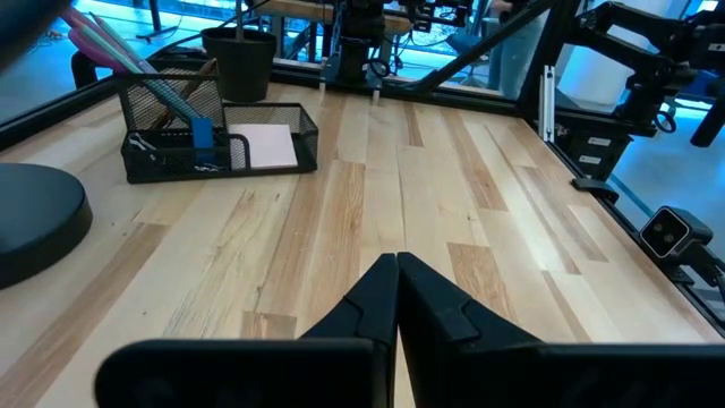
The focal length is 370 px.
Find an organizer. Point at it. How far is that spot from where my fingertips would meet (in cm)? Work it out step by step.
Where the fingertips would meet: at (399, 271), depth ~ 11.0 cm
Organizer: at (162, 156), depth ~ 38.1 cm
Forward = object depth - fingertip depth = 38.1 - 11.0 = 27.1 cm
Right of the fingertips ~ -22.2 cm
Down from the fingertips ~ -7.2 cm
Straight-line distance = sqrt(forward**2 + right**2 + down**2) = sqrt(27.1**2 + (-22.2)**2 + (-7.2)**2) = 35.8 cm
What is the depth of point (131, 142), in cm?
38.1
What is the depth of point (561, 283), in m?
0.35
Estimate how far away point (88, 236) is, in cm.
31.2
